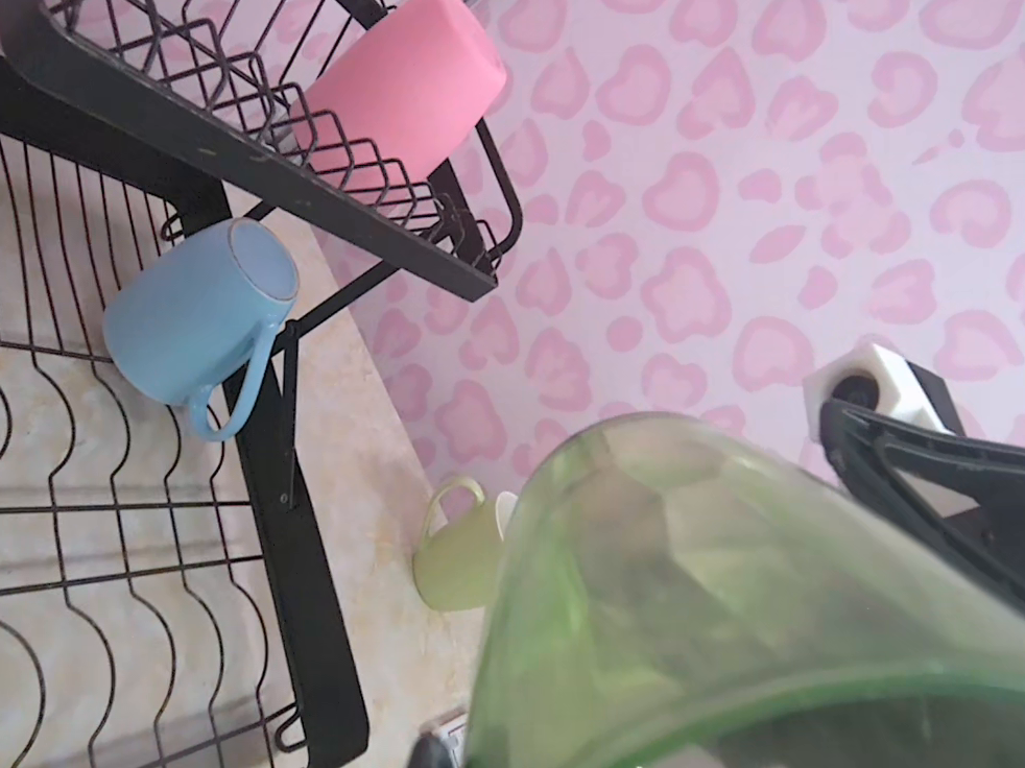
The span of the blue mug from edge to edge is 86 millimeters.
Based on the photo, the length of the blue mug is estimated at 124 millimeters.
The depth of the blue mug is 412 millimeters.
